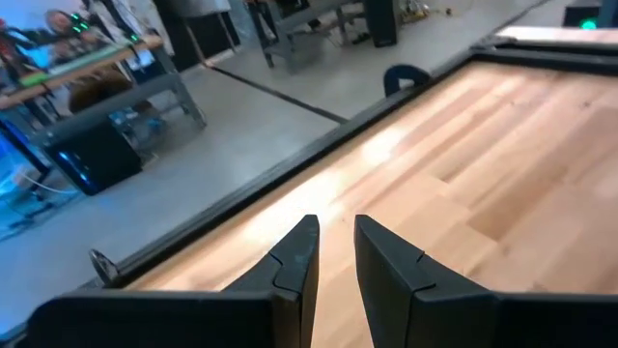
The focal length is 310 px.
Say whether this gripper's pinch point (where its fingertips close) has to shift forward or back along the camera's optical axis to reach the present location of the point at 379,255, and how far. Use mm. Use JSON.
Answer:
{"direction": "back", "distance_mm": 33}

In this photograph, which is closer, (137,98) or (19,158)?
(137,98)

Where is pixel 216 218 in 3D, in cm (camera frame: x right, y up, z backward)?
(-13.5, -6.0, -44.7)

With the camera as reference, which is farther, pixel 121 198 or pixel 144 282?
pixel 121 198

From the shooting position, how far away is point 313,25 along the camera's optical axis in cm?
400.5

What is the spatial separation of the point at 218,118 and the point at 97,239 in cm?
156.4

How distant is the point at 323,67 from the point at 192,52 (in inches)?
105.12

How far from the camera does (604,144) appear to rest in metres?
0.372

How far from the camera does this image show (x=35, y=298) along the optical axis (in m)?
1.799

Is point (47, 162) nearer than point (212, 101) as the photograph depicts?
Yes

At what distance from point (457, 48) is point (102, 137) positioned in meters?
3.159

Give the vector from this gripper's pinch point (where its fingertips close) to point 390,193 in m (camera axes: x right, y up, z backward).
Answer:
(0.093, -0.003, -0.297)

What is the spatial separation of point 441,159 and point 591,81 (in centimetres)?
28.3

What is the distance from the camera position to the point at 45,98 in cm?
256.5

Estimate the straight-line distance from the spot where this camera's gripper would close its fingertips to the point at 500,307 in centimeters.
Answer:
7.4

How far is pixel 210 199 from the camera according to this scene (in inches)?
82.38

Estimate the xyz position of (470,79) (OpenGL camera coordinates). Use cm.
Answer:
(29.9, 18.1, -58.1)

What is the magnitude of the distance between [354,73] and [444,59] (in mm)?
823

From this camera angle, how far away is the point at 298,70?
3631 mm

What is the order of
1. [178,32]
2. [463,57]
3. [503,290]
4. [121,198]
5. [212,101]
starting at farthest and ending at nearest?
[178,32] > [212,101] > [121,198] > [463,57] > [503,290]

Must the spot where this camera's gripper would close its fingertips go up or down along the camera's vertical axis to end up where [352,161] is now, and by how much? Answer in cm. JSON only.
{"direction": "up", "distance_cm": 4.2}

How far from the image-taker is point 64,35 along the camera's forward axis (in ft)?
9.194

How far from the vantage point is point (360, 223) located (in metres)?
0.096

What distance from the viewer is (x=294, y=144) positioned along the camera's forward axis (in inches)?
92.78

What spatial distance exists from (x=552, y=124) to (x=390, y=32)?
332.5 cm

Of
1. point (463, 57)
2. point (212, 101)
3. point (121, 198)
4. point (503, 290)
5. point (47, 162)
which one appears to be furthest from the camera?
point (212, 101)

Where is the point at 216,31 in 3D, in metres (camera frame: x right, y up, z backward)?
(-1.535, 2.363, -5.068)
